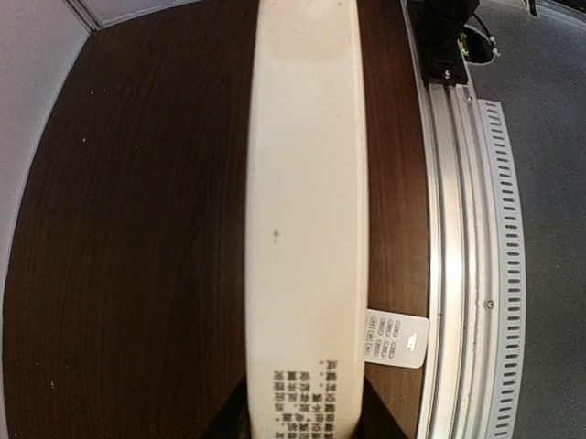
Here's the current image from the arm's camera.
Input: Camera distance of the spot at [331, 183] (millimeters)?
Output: The depth is 66 mm.
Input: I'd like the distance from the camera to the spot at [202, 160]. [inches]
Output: Close to 15.2 in.
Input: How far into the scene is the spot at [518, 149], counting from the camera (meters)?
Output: Around 0.337 m.
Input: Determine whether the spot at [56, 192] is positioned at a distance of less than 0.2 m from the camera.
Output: No.
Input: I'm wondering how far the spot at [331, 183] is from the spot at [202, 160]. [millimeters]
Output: Roughly 357 mm.
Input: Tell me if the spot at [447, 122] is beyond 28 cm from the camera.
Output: Yes.
